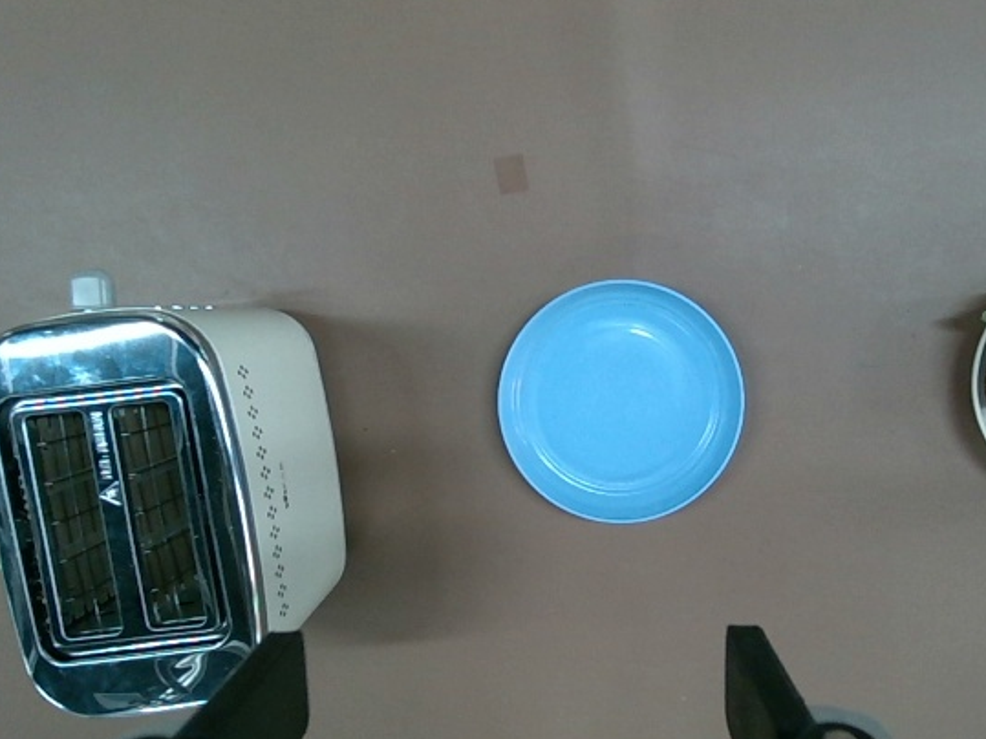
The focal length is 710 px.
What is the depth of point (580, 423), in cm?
59.0
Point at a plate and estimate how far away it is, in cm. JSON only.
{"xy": [622, 399], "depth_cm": 58.9}
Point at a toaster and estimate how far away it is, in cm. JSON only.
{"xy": [160, 454], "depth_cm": 44.1}
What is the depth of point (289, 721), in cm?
14.2
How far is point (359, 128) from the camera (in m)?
0.57
